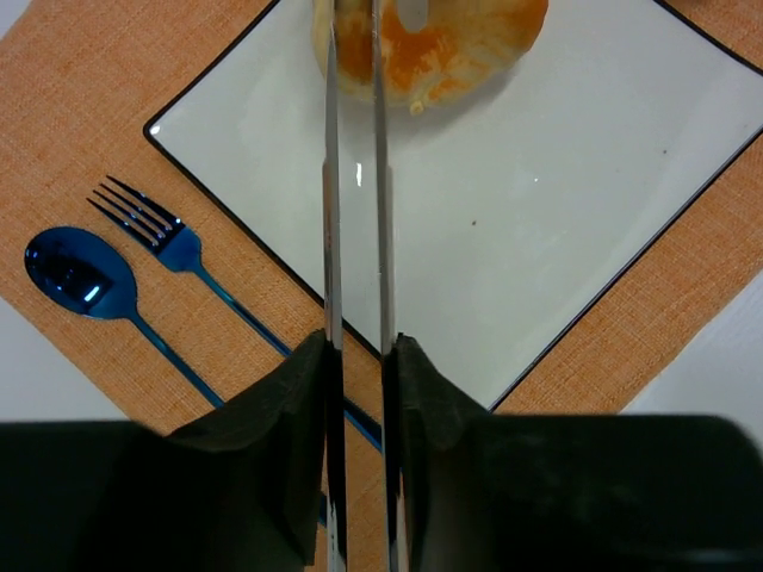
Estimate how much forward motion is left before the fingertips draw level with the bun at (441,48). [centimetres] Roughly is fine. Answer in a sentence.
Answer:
The forward offset of the bun at (441,48) from the gripper's fingertips along the gripper's pointing direction is 12cm.
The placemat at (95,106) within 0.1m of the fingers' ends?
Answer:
No
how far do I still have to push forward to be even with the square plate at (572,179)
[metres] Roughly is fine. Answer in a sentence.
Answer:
The remaining forward travel before the fingers are even with the square plate at (572,179) is 0.11m.
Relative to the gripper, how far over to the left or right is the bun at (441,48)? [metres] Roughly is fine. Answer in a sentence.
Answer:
Centering the tool tip on the bun at (441,48) calls for a sideways translation of 0.03m right.
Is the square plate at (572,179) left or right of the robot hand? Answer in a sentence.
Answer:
The lateral correction needed for the square plate at (572,179) is to the right.
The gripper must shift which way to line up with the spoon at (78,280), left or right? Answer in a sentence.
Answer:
To line up with the spoon at (78,280), the gripper must shift left.
